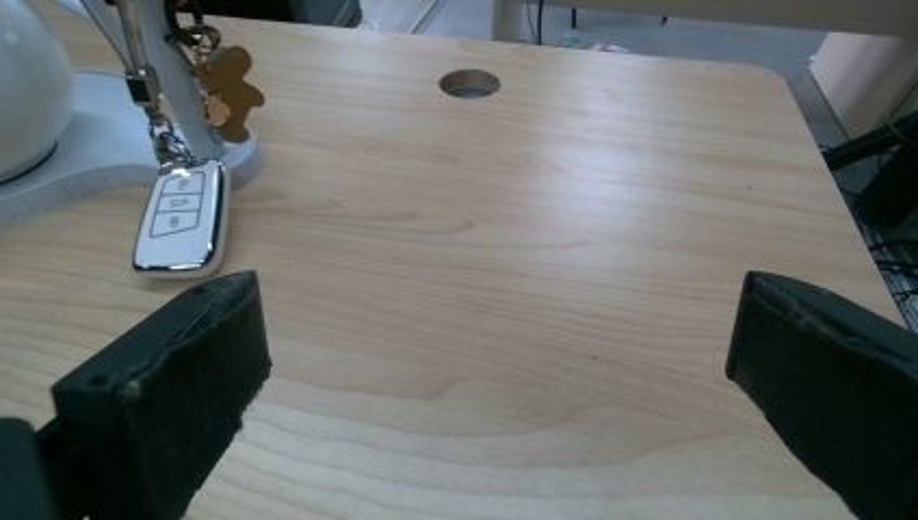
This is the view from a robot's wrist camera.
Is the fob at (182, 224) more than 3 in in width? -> No
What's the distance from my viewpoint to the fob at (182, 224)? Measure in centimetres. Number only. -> 23.6
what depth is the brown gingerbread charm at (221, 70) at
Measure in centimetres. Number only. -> 26.1
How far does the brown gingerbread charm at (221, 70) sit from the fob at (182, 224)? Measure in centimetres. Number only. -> 9.1
